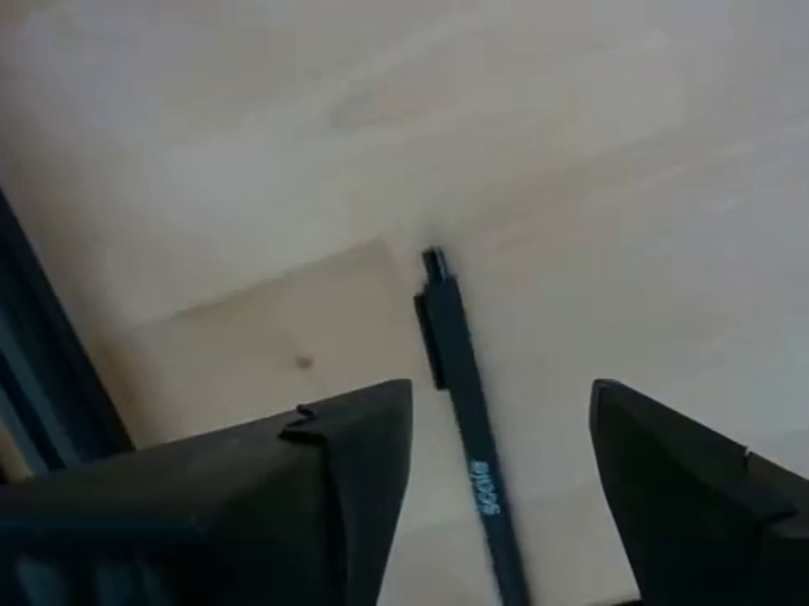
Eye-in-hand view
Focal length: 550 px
> In the camera on the hand, the dark pen at (464, 404) is how much up or down from the gripper center line?
[1] up: 2.8 centimetres
[2] down: 2.8 centimetres
[2] down: 2.8 centimetres
> Along the approach axis only, how far from the fingertips to the dark pen at (464, 404)?
[1] 4.7 centimetres
[2] 8.6 centimetres
[3] 2.6 centimetres
[4] 1.5 centimetres
[1] 4.7 centimetres
